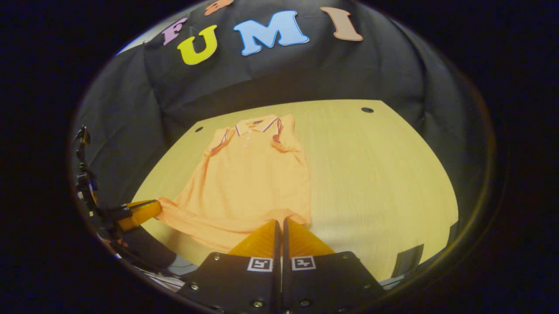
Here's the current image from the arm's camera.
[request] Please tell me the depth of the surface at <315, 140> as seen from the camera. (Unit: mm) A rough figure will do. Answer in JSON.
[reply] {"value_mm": 381}
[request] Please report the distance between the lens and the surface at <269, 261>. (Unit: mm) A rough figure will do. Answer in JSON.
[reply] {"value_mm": 64}
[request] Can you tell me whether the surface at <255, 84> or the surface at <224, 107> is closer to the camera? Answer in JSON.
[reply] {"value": "surface at <255, 84>"}
